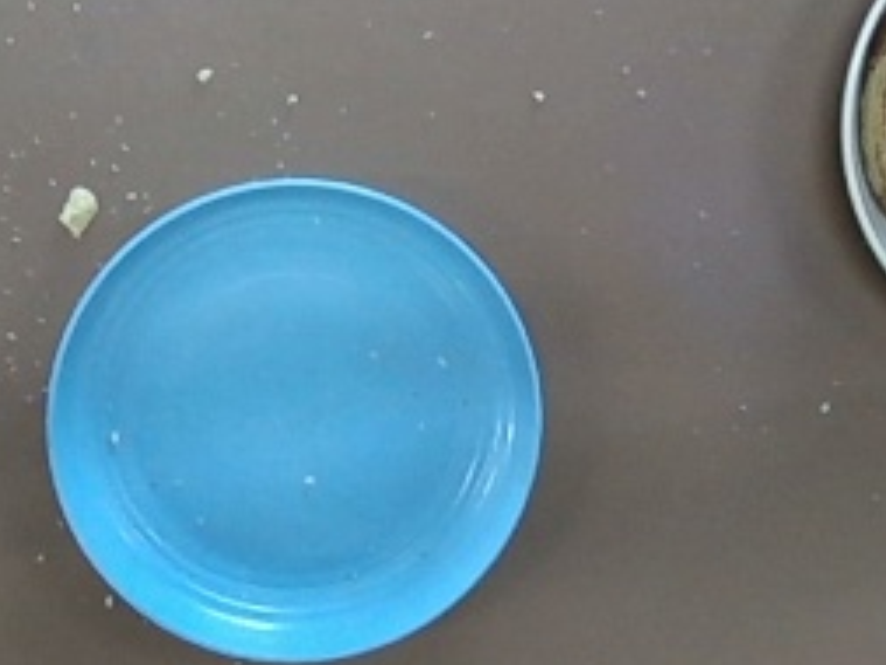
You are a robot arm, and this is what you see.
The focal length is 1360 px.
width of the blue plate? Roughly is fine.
20 centimeters
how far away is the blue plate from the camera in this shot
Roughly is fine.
56 centimeters
